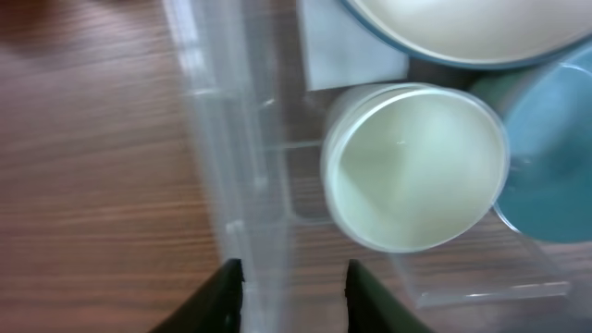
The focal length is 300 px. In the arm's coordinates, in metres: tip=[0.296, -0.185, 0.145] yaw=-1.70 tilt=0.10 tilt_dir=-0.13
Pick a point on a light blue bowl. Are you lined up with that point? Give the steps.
Light blue bowl: at (541, 128)
Where the gripper would land: (295, 141)
Gap right in the image ≈ 0.183 m
Gap up in the image ≈ 0.017 m
Image right, in the arm's axes = (cos(yaw), sin(yaw)) = (cos(-1.70), sin(-1.70)) = (-0.129, -0.992)
Image up, in the arm's axes = (-sin(yaw), cos(yaw)) = (0.992, -0.129)
Move = gap right × image right + gap up × image up = 0.183 × (-0.129, -0.992) + 0.017 × (0.992, -0.129) = (-0.007, -0.184) m
Goal = tip + move = (0.296, -0.185) + (-0.007, -0.184) = (0.289, -0.369) m
Distance to move = √((-0.007)² + (-0.184)²) = 0.184 m
Lined up (within 0.02 m)? 0.184 ≥ 0.02, so no
